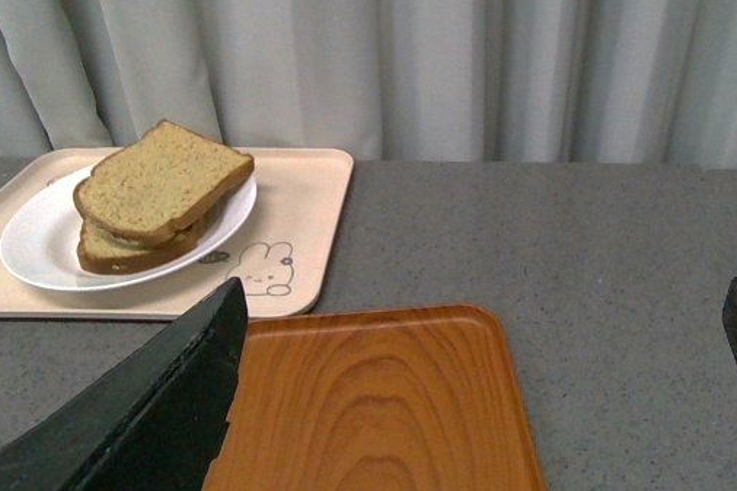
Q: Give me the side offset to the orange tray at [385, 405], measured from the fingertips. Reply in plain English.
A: The side-to-side move that centers the gripper on the orange tray at [385, 405] is 3.7 cm to the left.
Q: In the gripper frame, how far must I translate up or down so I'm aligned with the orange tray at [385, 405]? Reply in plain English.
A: The tool-frame vertical offset from the gripper line to the orange tray at [385, 405] comes out to 28.1 cm down.
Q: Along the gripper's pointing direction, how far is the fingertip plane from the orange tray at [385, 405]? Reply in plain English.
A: The axial distance from the jaws to the orange tray at [385, 405] is 18.9 cm.
